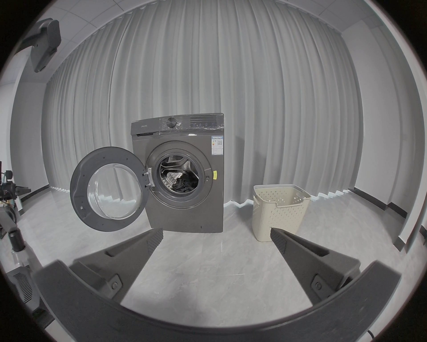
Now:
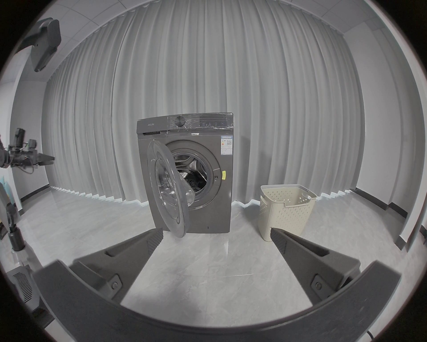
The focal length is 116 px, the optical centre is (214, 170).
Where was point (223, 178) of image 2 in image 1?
[215, 178]
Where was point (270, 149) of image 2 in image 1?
[265, 149]
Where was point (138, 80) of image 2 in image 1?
[134, 81]
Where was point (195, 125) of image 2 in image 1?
[186, 125]
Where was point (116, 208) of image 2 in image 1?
[114, 208]
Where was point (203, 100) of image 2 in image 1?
[197, 101]
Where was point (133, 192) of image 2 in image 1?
[130, 192]
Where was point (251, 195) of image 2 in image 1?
[247, 195]
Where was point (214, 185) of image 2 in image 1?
[205, 185]
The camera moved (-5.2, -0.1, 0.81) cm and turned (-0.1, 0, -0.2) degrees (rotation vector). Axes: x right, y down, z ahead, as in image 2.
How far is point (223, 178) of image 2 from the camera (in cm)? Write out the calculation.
Same point in image 1: (215, 178)
Lens distortion: small
Without the rotation = (215, 178) rotated by (0.1, 0, 0.2) degrees = (215, 178)
Shift in x = 215 - 223 = -8 px, too small to triangulate
Estimated depth: about 69.8 cm
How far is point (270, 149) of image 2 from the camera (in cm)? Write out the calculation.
Same point in image 1: (265, 149)
Lens distortion: too large to triangulate
Estimated depth: about 105.7 cm
